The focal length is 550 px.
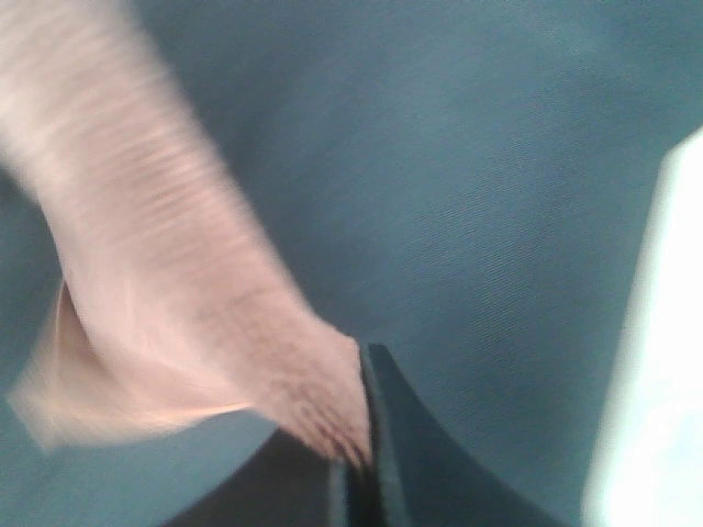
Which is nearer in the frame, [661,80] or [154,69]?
[154,69]

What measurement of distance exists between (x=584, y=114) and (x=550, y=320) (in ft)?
0.579

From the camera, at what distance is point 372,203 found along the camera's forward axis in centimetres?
39.4

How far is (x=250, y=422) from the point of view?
1.084 ft

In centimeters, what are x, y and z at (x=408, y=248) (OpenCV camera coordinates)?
(4.0, 0.3, 38.9)

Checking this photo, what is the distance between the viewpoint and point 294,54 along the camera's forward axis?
16.38 inches

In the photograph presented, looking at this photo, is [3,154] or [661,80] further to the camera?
[661,80]

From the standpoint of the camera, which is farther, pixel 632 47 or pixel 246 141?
pixel 632 47

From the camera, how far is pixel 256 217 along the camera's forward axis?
1.220 ft

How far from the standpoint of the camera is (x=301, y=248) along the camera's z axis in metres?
0.372

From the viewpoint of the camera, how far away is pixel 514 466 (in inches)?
14.12

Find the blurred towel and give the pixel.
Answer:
(198, 318)

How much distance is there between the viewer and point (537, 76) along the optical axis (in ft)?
1.500

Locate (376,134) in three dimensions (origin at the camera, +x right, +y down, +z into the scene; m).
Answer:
(0.018, -0.082, 0.410)

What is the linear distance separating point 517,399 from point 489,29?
0.299m

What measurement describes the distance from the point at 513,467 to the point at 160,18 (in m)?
0.394

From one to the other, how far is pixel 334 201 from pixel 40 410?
218 mm

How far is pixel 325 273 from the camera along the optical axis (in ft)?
1.217
